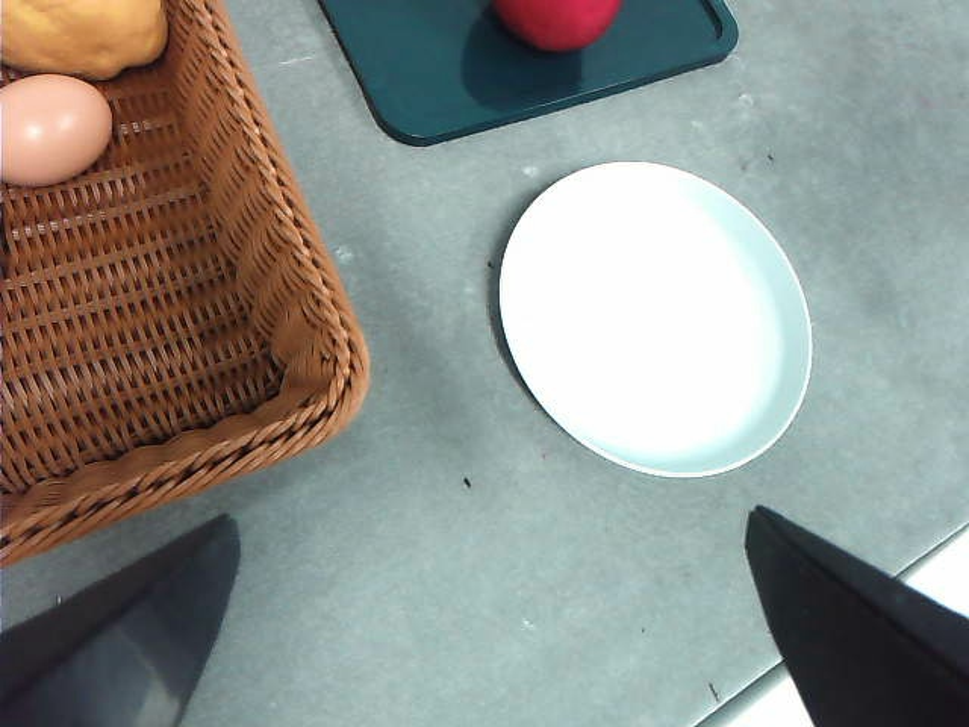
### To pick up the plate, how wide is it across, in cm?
18.7

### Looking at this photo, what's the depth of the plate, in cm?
39.5

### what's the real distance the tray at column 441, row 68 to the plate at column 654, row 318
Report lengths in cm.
19.7

